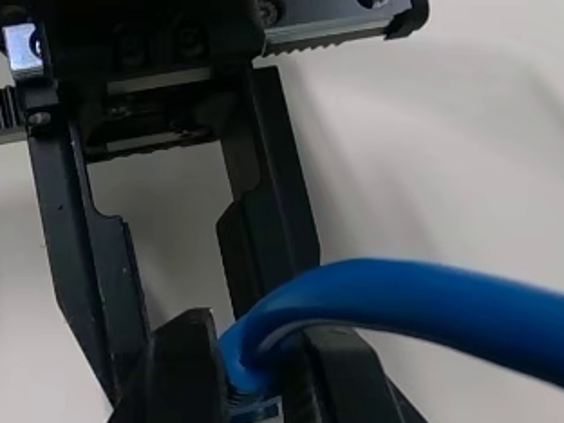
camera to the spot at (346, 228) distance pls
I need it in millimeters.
Close to 177 mm.

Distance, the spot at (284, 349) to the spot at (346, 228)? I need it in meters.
I get 0.097 m.

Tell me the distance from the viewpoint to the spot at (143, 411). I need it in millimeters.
Around 68 mm.

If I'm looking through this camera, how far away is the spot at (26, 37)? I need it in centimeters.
11.5 cm or so.

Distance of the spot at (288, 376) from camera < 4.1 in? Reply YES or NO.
YES

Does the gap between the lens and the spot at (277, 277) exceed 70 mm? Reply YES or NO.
YES

